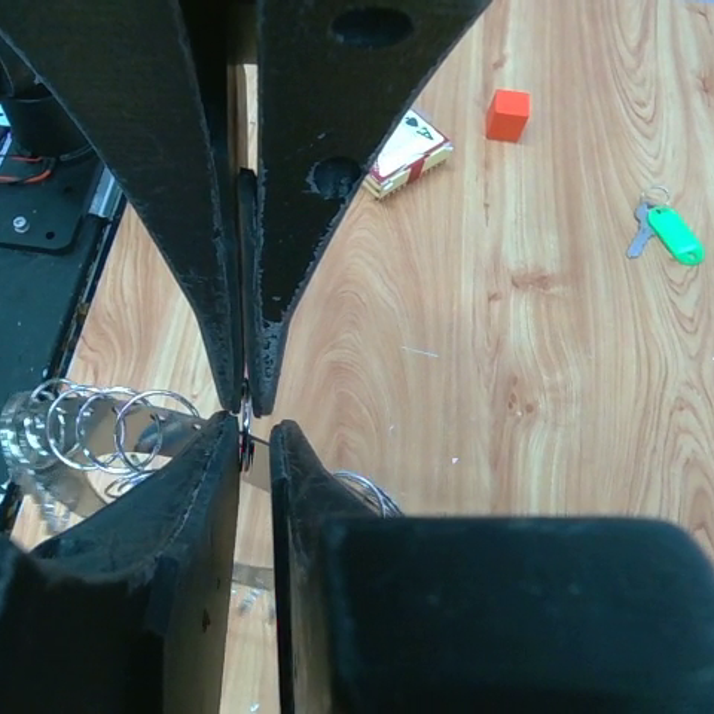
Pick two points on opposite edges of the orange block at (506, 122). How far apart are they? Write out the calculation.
True span ≈ 3.5 cm
Edge pixels: (504, 141), (511, 91)
Apparent span = √((511 − 504)² + (141 − 91)²) = 50 px
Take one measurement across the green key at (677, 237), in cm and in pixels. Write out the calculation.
True span ≈ 4.8 cm
Edge pixels: (654, 207), (697, 263)
Apparent span = √((697 − 654)² + (263 − 207)²) = 71 px
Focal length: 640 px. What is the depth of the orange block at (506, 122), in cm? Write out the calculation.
Depth = focal length × true span ÷ apparent span = 640 × 3.5 ÷ 50 = 44.8 cm
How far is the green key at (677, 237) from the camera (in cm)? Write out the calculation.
Depth = focal length × true span ÷ apparent span = 640 × 4.8 ÷ 71 = 43.3 cm
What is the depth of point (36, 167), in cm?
45.3
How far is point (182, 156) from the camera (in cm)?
8.7
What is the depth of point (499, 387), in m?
0.39
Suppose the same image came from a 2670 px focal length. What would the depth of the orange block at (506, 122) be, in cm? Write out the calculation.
Depth = focal length × true span ÷ apparent span = 2670 × 3.5 ÷ 50 = 186.9 cm
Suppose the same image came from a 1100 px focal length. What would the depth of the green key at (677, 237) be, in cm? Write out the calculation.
Depth = focal length × true span ÷ apparent span = 1100 × 4.8 ÷ 71 = 74.4 cm
